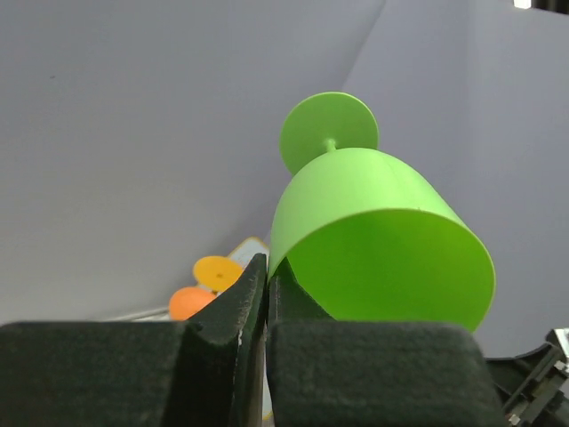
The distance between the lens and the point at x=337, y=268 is 18 cm.
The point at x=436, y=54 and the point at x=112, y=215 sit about 74 cm from each other.
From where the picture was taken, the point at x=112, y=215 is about 64 cm away.
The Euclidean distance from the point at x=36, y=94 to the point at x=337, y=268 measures 47 cm.
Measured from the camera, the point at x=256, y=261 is 14 cm away.
